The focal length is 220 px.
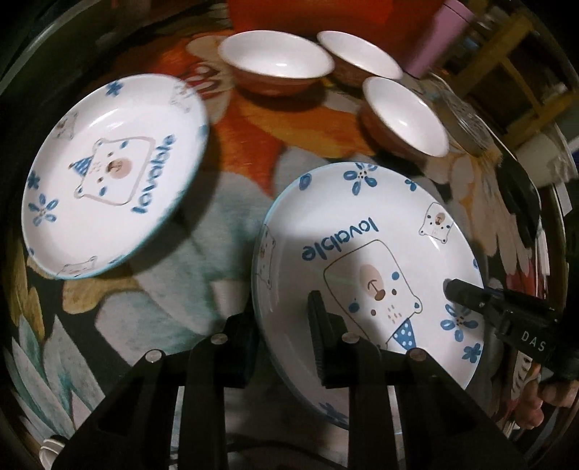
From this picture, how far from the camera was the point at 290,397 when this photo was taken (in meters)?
0.13

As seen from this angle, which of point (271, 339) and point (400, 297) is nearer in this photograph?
point (271, 339)

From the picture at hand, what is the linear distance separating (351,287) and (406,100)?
8.98 inches

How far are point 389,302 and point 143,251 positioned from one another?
18.1 cm

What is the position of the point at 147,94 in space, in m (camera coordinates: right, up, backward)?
(-0.129, 0.134, -0.140)

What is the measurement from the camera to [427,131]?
196mm

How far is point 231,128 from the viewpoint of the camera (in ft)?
0.58

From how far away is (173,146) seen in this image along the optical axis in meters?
0.15

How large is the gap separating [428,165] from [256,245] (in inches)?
9.71

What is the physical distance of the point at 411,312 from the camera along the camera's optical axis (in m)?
0.14

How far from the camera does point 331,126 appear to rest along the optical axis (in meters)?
0.20

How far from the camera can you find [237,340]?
7.9 cm

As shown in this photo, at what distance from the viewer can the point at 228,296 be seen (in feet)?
0.47

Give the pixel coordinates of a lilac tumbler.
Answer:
(442, 36)

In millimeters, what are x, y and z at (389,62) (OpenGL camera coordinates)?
(139, 245, -207)

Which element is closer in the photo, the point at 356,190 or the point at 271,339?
the point at 271,339

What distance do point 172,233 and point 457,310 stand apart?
0.773 feet

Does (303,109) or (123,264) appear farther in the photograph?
(303,109)
